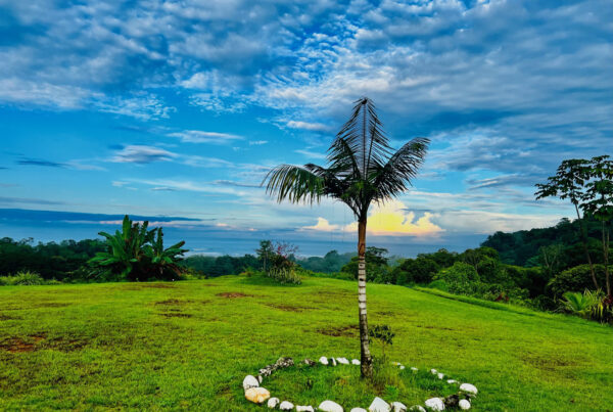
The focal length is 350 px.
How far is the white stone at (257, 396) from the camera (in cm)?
455.5
